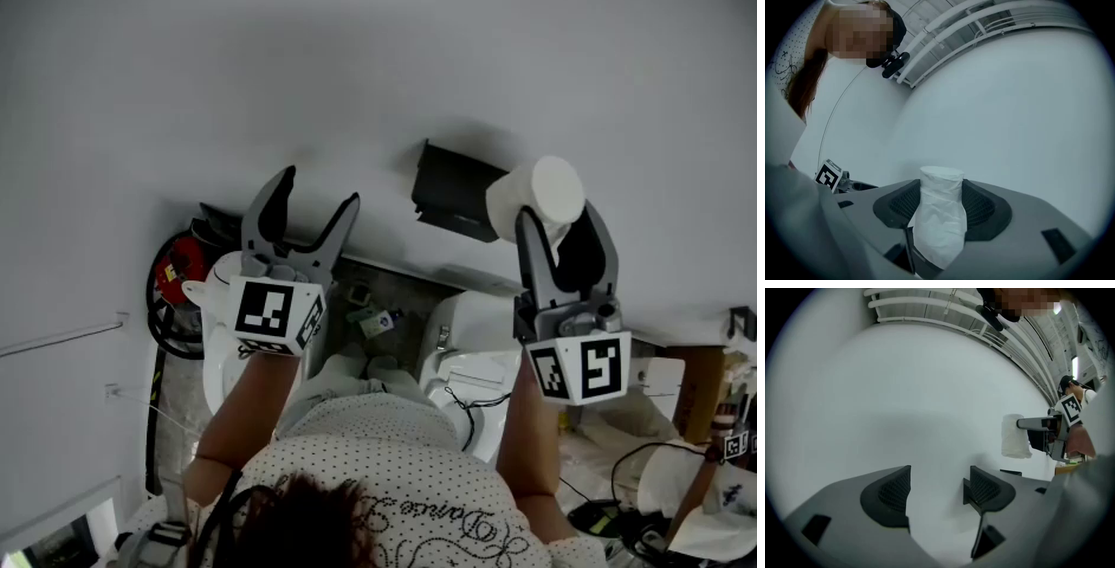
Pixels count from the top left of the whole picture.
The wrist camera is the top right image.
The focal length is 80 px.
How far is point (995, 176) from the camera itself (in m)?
0.157

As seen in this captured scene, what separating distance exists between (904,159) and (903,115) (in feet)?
2.048

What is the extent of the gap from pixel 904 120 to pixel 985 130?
0.749 metres

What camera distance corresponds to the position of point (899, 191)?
0.214 ft

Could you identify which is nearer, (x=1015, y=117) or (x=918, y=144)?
(x=1015, y=117)

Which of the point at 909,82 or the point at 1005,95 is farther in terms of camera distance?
the point at 909,82

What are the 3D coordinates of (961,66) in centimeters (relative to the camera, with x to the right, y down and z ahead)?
(17.0, -58.8, 52.4)

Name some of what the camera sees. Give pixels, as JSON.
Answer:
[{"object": "roll", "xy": [938, 215]}]

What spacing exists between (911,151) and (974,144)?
334 mm

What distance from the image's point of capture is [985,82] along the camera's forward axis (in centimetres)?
28.6

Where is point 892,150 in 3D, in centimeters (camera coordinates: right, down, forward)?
(-41.7, 9.5, 65.5)

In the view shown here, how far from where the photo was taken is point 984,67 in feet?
1.115

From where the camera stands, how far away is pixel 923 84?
1.004 meters

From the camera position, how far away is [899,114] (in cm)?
107.9

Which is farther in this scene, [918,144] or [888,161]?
[888,161]

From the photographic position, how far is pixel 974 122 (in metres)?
0.253

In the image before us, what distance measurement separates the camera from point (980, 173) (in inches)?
7.12

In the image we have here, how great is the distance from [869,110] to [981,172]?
4.267 feet
